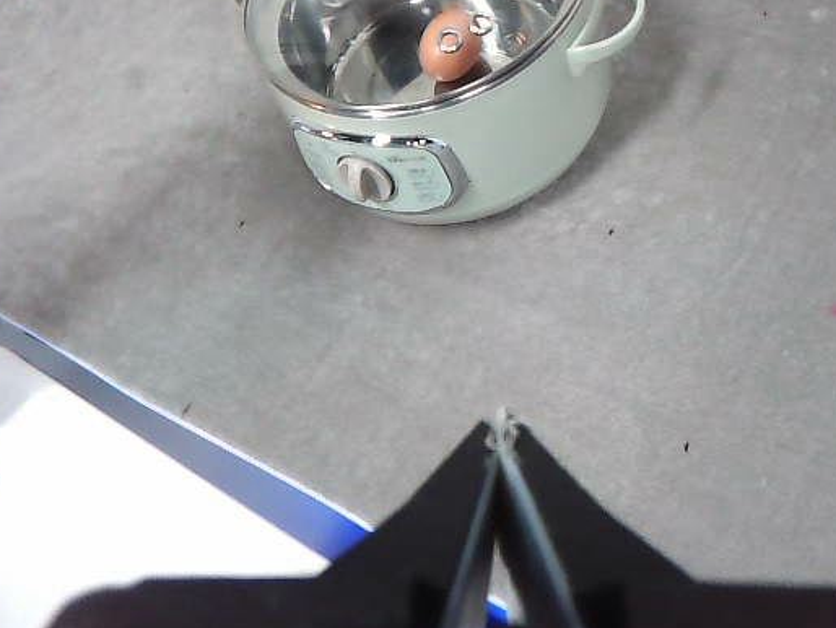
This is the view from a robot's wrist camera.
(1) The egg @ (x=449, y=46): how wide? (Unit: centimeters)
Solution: around 4.2 cm
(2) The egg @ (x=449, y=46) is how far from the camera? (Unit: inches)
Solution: around 20.6 in
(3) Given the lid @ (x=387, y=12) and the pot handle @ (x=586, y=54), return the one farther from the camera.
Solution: the lid
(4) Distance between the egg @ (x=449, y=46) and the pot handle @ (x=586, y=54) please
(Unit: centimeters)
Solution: around 11.9 cm
